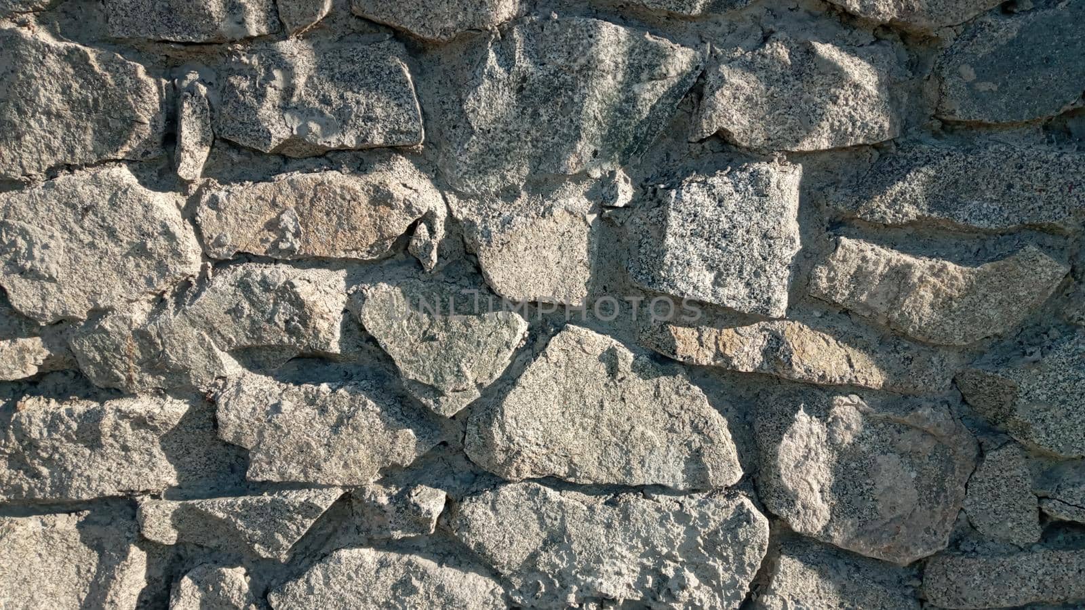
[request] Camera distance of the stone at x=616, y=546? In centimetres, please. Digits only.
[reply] 126.6
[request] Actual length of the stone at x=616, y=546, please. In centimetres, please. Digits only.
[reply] 40.0
